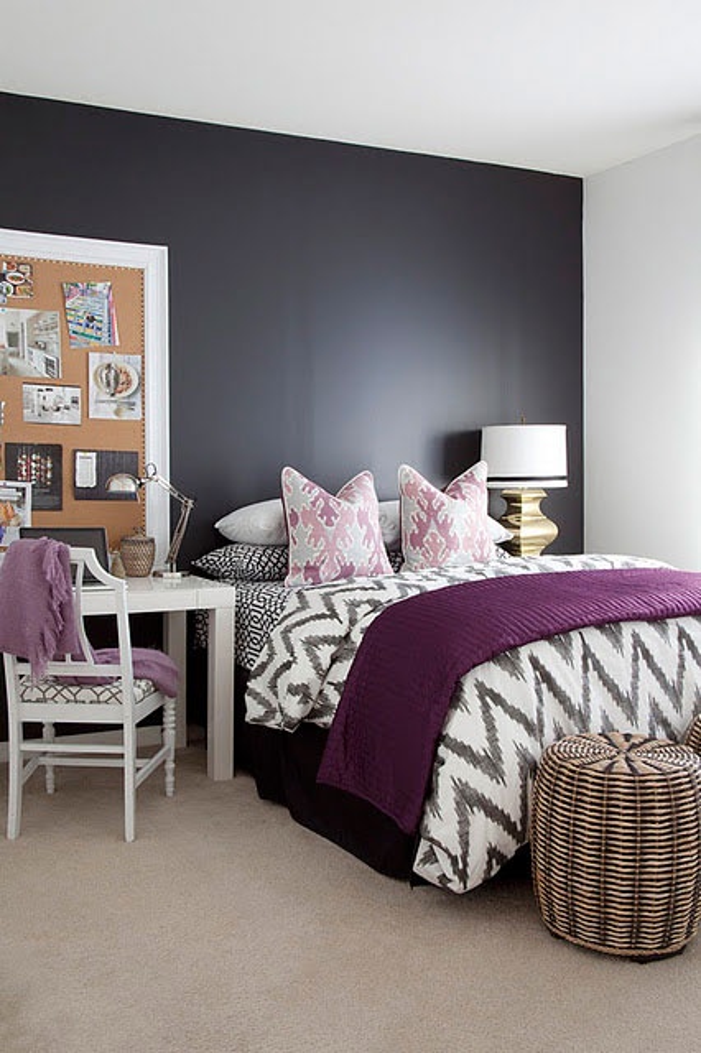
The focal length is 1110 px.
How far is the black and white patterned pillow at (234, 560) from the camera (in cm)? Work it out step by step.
Endpoints: (193, 563), (287, 563)
Actual size: about 36.0 cm
Size in pixels = 287 - 193 = 94 px
Distance = focal length * actual size / size in pixels = 1110 * 36.0 / 94 = 425.1 cm
